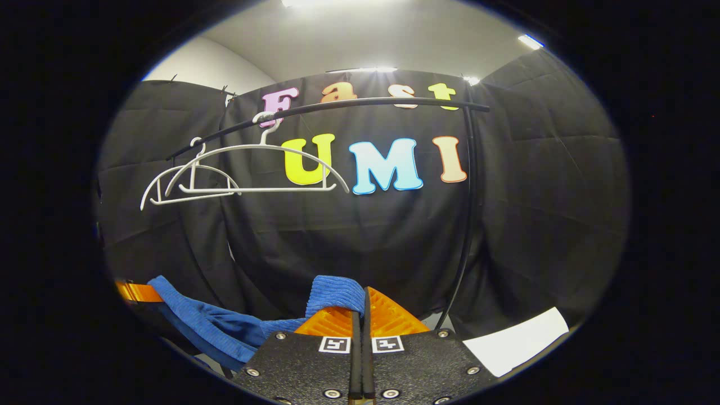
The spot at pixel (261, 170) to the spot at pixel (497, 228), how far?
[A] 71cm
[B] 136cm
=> B
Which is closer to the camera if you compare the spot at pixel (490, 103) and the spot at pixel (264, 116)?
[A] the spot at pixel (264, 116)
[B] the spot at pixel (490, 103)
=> A
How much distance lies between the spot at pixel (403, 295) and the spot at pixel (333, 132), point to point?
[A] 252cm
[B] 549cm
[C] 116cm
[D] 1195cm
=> C
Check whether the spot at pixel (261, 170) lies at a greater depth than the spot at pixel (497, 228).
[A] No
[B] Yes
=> B
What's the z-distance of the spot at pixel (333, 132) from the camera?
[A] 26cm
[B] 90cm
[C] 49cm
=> B
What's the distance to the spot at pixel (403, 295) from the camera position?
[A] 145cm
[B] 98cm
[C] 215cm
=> B
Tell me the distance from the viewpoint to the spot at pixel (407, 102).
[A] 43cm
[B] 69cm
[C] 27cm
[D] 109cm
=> C
